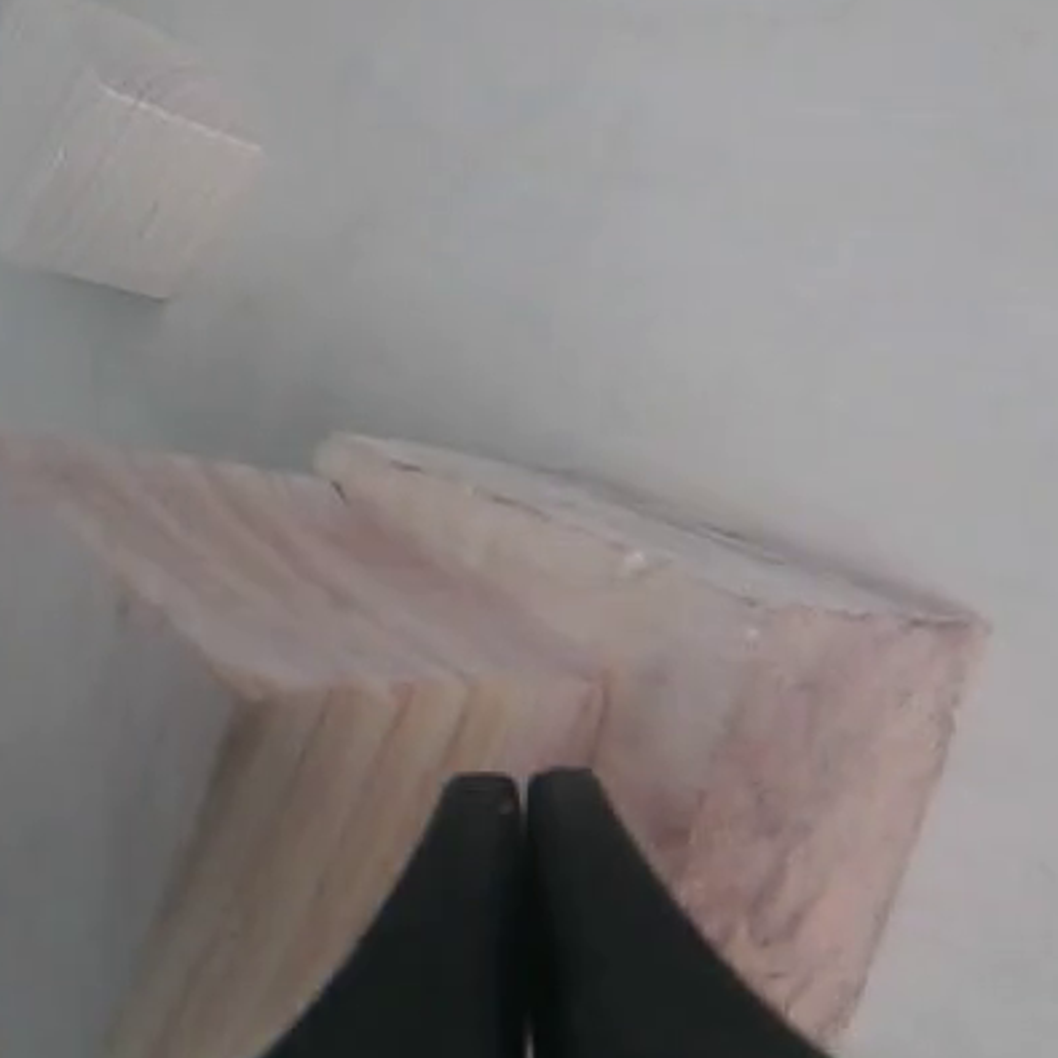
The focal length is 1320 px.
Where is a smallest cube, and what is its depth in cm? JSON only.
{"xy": [105, 170], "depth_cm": 31.9}
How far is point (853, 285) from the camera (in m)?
0.237
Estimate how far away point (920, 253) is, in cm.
23.0
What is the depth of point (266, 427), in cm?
33.1
